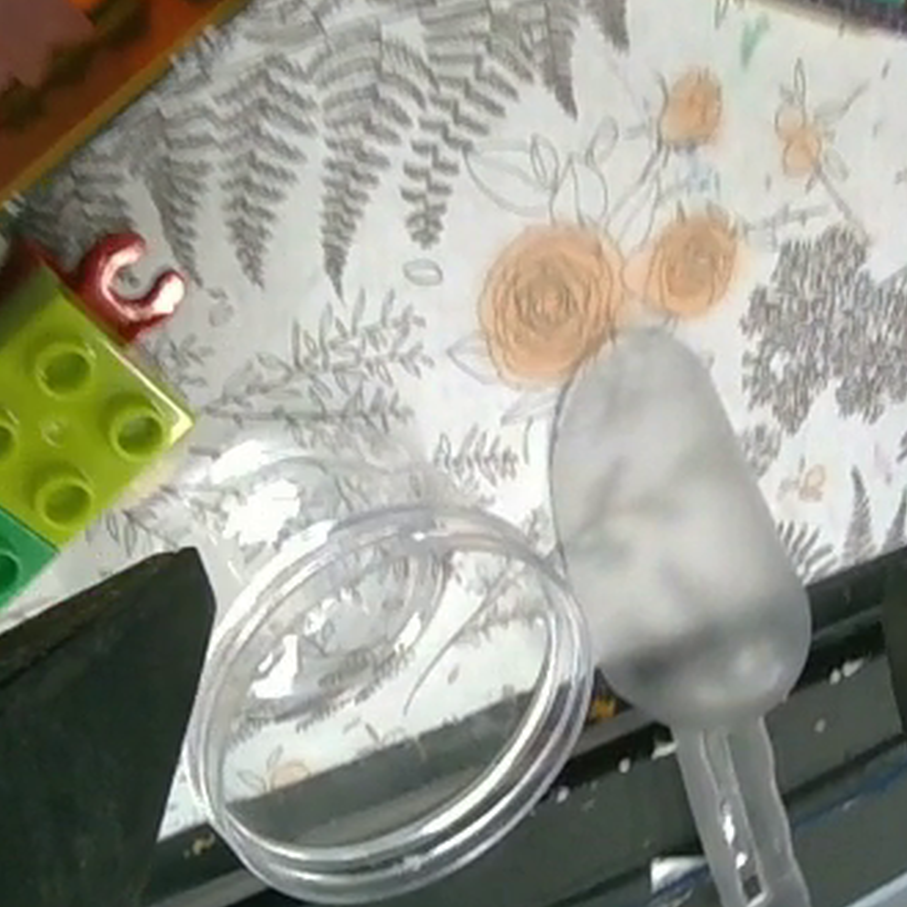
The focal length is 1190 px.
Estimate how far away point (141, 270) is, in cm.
23.2
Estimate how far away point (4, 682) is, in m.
0.097
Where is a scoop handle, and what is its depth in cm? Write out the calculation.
Position in the image: (729, 751)
Edges: (704, 851), (789, 829)
Span in the image = √((789 − 704)² + (851 − 829)²) = 88 px
Actual span ≈ 2.8 cm
Distance = focal length × actual span ÷ span in the image = 1190 × 2.8 ÷ 88 = 37.9 cm
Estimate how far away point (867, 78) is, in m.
0.309
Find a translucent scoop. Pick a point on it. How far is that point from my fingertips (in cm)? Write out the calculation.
Where the fingertips would meet: at (535, 582), depth ≈ 14.9 cm
Translucent scoop: at (680, 570), depth ≈ 34.4 cm
Ahead = object depth − fingertip depth = 34.4 − 14.9 = 19.5 cm
Right of the fingertips ≈ 3.9 cm
Down from the fingertips ≈ 2.1 cm
Distance = √(ahead² + right² + down²) = √(19.5² + 3.9² + 2.1²) = 20.0 cm
